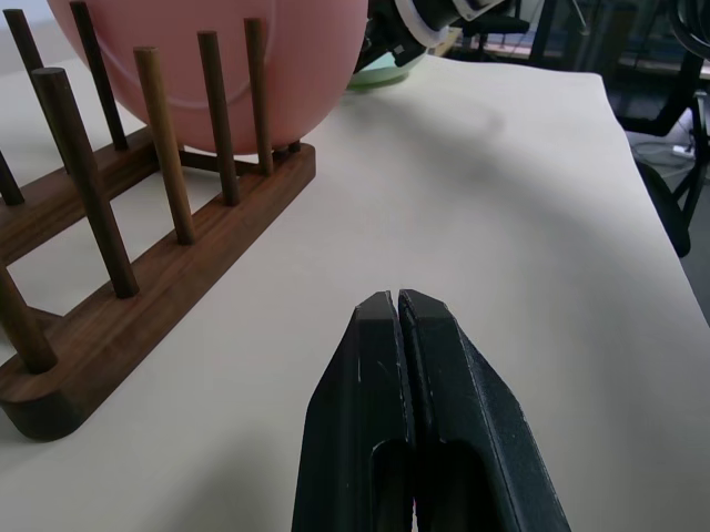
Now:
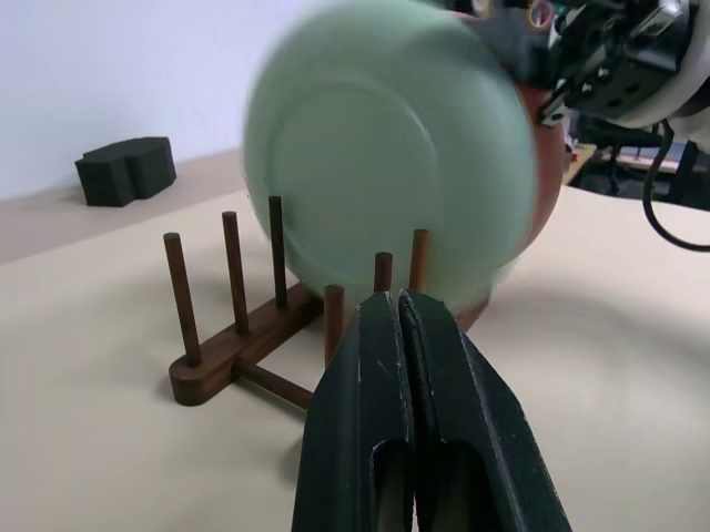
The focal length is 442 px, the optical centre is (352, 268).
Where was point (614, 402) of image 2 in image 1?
[448, 266]
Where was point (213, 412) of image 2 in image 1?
out of view
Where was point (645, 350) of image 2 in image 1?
[485, 208]
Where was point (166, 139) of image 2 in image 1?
out of view
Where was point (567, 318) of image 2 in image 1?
[406, 184]
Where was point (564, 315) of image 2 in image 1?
[403, 181]
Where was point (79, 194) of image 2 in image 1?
out of view
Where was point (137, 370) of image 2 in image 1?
out of view
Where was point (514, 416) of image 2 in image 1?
on the gripper
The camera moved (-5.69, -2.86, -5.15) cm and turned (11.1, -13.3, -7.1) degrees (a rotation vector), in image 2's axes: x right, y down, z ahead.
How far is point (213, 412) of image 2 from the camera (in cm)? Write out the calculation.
Same point in image 1: out of view, so can't triangulate
Depth ~ 23.4 cm
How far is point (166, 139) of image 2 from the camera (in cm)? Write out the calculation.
Same point in image 1: out of view, so can't triangulate
Depth ~ 62.2 cm
